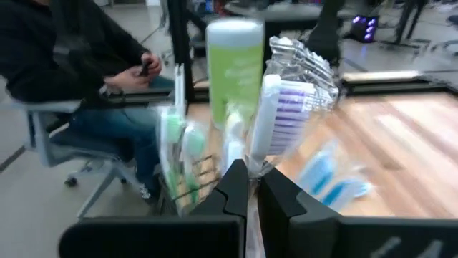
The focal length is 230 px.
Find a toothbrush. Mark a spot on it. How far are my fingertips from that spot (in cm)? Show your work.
Where the fingertips would meet: pixel (251, 169), depth ≈ 10.9 cm
Toothbrush: pixel (282, 117), depth ≈ 8.7 cm
Forward = object depth - fingertip depth = 8.7 - 10.9 = -2.2 cm
Right of the fingertips ≈ 0.9 cm
Down from the fingertips ≈ -2.3 cm
Distance = √(forward² + right² + down²) = √((-2.2)² + 0.9² + (-2.3)²) = 3.3 cm
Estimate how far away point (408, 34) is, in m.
4.172
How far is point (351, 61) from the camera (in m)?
3.548
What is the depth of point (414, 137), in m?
0.479
